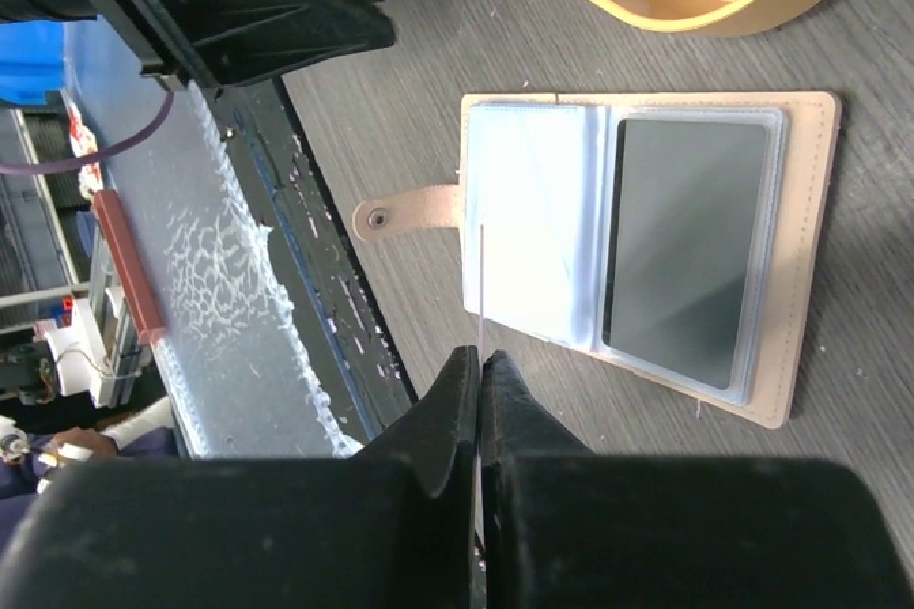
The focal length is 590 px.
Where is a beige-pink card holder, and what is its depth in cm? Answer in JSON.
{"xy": [419, 208], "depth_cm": 28.4}
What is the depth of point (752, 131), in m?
0.175
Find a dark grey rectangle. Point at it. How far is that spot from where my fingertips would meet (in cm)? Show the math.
Where the fingertips would meet: at (478, 361), depth ≈ 14.9 cm
Dark grey rectangle: at (691, 163), depth ≈ 19.0 cm
Forward = object depth - fingertip depth = 19.0 - 14.9 = 4.1 cm
Right of the fingertips ≈ 6.8 cm
Down from the fingertips ≈ -5.9 cm
Straight-line distance = √(forward² + right² + down²) = √(4.1² + 6.8² + (-5.9)²) = 9.9 cm
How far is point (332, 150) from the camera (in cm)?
36.3
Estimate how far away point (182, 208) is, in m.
0.587
